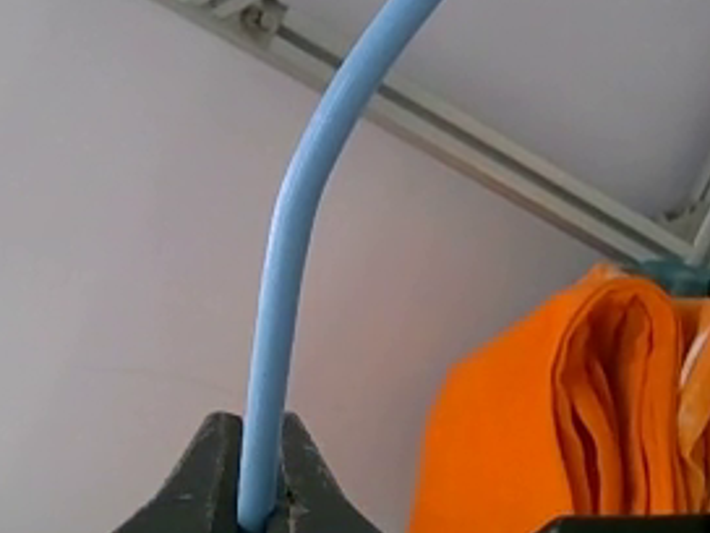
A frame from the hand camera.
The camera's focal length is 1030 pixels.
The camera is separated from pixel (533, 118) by 887 mm.
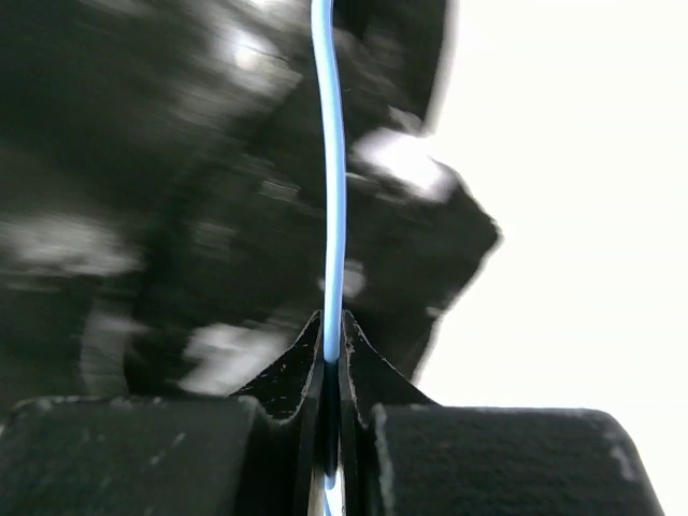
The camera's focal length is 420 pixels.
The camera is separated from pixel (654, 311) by 339 mm.
